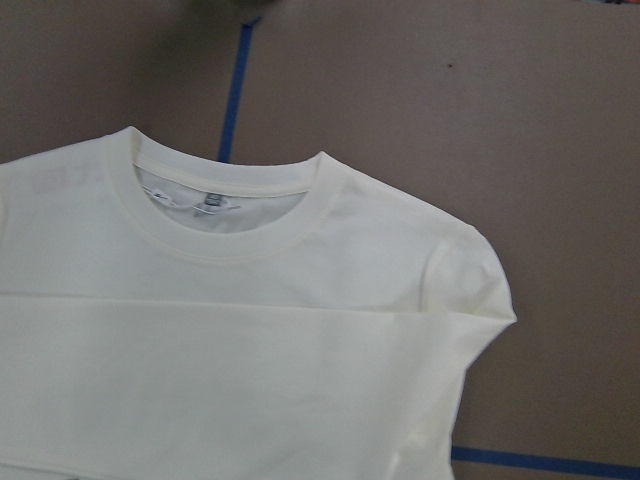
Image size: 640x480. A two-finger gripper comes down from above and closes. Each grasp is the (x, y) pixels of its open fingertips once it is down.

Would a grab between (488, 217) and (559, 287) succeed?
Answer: No

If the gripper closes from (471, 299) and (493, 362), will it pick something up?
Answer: Yes

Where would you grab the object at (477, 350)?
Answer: [[452, 296], [506, 342]]

